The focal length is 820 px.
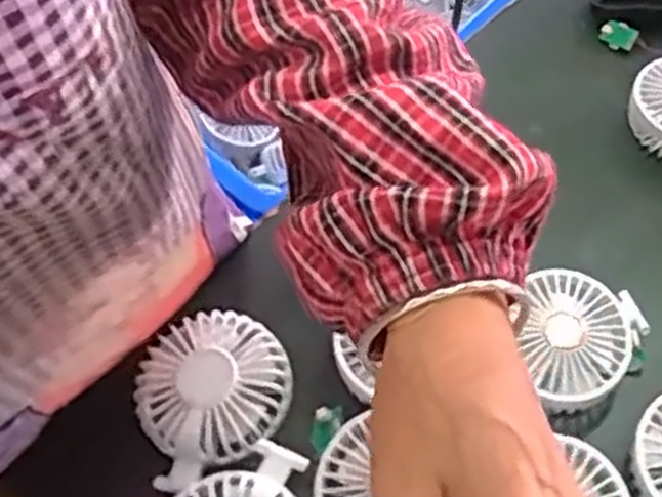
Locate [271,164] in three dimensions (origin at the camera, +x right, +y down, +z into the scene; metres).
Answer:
(-0.056, -0.088, 0.852)

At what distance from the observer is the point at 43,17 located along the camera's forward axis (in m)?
0.224

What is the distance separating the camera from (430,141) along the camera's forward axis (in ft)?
0.853

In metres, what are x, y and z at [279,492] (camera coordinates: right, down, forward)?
(-0.024, 0.133, 0.487)

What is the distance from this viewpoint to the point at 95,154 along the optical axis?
11.88 inches

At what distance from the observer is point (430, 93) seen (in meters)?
0.264

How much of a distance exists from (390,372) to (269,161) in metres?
0.604

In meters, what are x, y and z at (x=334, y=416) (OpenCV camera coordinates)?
(0.006, 0.103, 0.536)

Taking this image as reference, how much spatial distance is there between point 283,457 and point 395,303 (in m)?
0.253

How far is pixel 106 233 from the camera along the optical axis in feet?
1.194

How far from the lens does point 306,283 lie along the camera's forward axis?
30.8cm

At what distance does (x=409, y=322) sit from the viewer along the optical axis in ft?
0.873

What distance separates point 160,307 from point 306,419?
113 millimetres

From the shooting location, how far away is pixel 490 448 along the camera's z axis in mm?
246

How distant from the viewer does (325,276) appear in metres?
0.291
